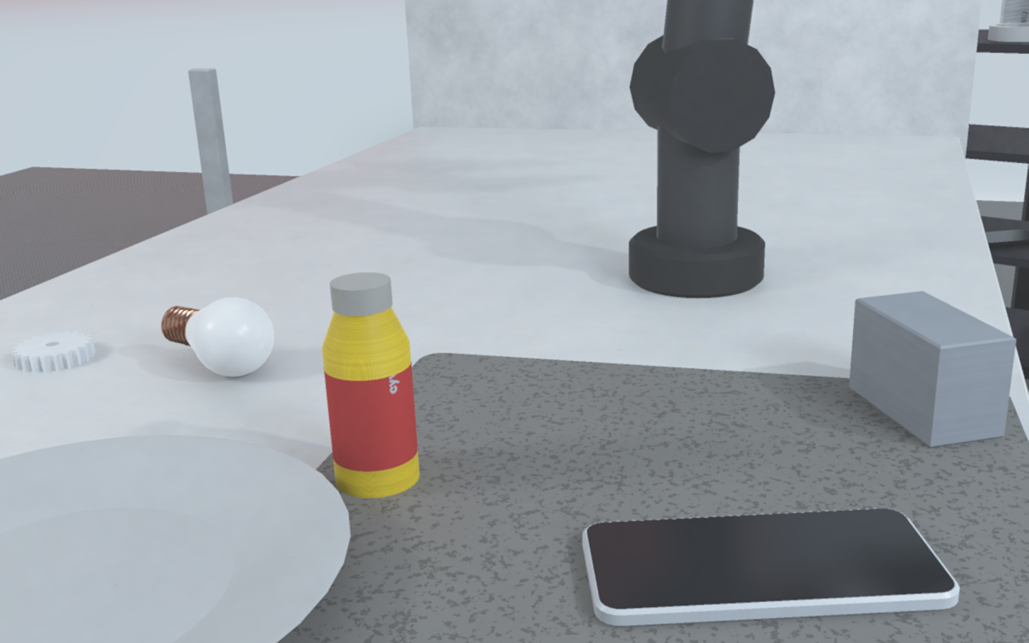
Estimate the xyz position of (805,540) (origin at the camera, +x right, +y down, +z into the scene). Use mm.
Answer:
(129, 97, 477)

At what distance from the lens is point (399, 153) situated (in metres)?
1.46

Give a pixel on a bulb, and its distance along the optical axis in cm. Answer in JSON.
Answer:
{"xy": [223, 334], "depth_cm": 68.3}

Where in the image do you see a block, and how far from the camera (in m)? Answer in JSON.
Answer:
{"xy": [932, 367], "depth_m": 0.564}

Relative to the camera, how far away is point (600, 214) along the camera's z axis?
3.597ft

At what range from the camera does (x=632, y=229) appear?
1.03 metres

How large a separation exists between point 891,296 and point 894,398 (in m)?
0.07

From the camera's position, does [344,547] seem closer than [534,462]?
Yes

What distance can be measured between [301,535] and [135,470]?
0.409ft

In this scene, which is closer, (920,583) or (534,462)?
(920,583)

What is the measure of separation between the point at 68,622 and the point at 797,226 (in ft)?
2.51

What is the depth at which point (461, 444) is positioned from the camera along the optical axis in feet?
1.97

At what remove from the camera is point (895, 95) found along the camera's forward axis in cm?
143.5

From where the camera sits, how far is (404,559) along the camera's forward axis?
491 millimetres

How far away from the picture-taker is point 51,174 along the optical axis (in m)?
5.98

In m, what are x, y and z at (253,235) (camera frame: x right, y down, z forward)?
(-0.259, -0.085, 1.065)

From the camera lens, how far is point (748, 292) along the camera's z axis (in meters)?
0.84

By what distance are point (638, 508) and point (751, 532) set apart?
0.202 ft

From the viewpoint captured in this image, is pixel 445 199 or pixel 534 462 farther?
pixel 445 199
